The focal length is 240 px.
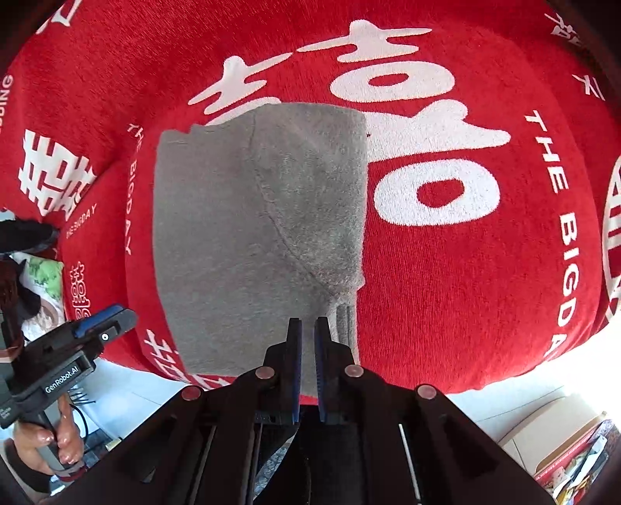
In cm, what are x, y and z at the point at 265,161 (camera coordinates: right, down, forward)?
(-3.1, -8.4, 17.8)

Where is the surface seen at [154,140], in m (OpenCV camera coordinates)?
(-0.270, -0.226, 0.326)

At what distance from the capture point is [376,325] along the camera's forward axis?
0.201 meters

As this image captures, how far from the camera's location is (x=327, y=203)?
168 mm

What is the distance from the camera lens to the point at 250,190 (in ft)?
0.607

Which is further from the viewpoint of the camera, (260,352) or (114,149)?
(114,149)

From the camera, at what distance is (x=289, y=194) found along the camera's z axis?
17.5 centimetres

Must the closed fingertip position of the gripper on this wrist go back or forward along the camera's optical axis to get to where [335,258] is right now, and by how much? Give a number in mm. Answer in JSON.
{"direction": "forward", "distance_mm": 40}

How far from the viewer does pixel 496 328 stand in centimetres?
16.8

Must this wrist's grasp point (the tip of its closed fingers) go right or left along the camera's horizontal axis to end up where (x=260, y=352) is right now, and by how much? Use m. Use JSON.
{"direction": "left", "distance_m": 0.038}

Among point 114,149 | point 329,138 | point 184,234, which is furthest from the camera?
point 114,149

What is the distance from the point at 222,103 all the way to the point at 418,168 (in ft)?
0.872

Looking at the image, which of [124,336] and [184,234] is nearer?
[184,234]

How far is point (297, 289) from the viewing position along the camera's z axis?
6.94 inches

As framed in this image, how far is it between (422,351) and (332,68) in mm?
318

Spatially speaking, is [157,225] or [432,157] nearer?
[432,157]

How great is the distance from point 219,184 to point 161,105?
0.298 metres

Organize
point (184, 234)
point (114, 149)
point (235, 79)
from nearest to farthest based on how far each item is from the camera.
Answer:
point (184, 234), point (235, 79), point (114, 149)

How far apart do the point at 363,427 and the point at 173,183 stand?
263 mm

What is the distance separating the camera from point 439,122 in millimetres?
172

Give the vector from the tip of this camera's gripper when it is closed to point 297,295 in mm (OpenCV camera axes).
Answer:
(-6, -15, 47)

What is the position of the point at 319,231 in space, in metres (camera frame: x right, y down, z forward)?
(0.011, -0.024, 0.170)

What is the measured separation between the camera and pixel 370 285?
7.88 inches

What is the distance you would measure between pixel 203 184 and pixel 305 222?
4.38 inches

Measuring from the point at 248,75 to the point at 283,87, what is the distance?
77 mm

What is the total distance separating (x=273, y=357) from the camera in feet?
0.303

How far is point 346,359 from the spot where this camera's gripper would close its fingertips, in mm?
42
